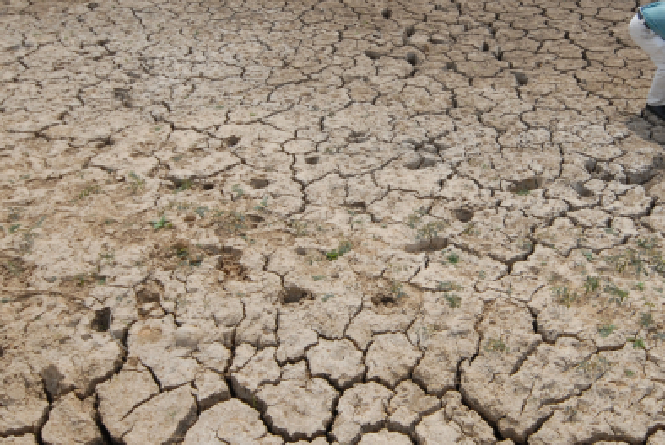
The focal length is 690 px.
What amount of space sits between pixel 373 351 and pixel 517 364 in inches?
20.0

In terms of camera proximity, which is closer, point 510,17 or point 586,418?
point 586,418

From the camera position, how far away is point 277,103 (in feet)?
13.0

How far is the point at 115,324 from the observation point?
2.67 metres

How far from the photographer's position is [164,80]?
168 inches

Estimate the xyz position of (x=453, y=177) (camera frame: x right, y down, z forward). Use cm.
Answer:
(59, -22, 332)

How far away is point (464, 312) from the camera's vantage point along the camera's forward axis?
261 cm

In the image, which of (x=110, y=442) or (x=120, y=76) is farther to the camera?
(x=120, y=76)

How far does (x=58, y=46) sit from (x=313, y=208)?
2564 millimetres

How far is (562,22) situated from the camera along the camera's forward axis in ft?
15.4

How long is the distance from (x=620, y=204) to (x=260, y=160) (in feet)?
5.75

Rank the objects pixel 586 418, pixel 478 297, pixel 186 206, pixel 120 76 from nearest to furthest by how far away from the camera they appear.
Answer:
1. pixel 586 418
2. pixel 478 297
3. pixel 186 206
4. pixel 120 76

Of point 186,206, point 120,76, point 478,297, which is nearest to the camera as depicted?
point 478,297

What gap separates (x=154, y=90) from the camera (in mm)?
4161

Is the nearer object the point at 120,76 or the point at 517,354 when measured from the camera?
the point at 517,354

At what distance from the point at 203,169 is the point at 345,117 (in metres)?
0.86

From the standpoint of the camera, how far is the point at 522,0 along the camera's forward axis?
5.06 metres

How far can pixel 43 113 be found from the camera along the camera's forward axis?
3.98m

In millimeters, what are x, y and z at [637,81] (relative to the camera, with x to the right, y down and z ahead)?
(1844, -851, 3993)

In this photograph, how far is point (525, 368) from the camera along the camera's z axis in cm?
238

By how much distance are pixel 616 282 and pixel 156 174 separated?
2.19 meters

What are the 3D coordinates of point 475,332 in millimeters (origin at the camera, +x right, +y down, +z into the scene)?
(527, 405, 2527)

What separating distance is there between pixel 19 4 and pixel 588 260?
15.3 feet
